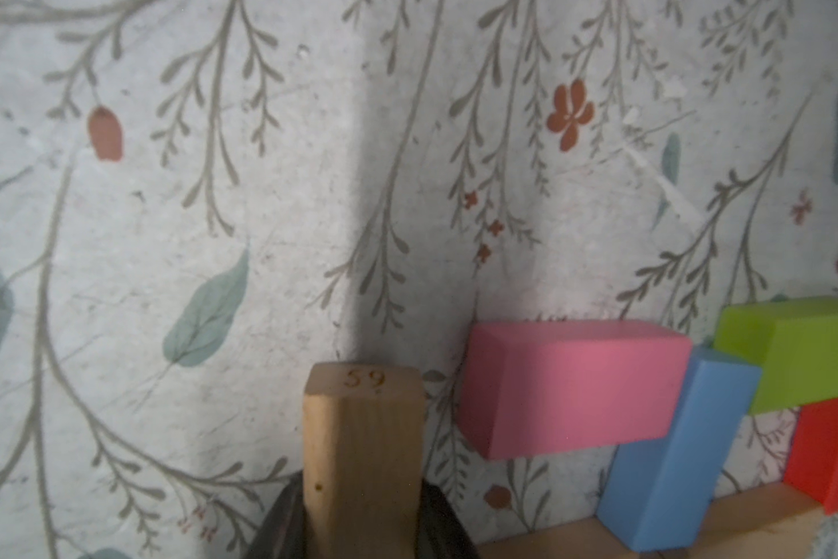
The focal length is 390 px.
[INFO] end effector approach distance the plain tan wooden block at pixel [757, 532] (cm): 2.7
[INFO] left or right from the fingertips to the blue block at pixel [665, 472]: right
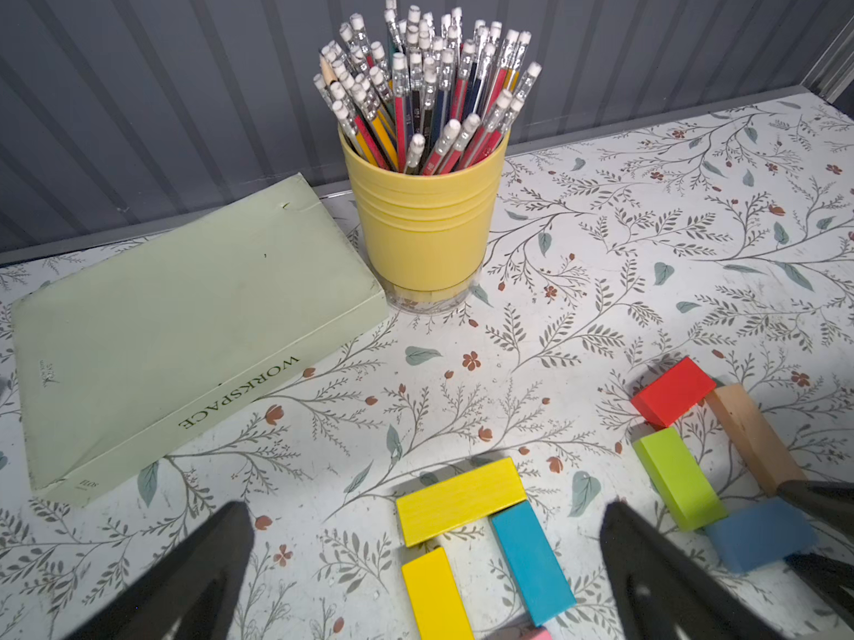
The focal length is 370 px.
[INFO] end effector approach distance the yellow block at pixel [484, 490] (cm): 11.7
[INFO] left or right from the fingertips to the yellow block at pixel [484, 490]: right
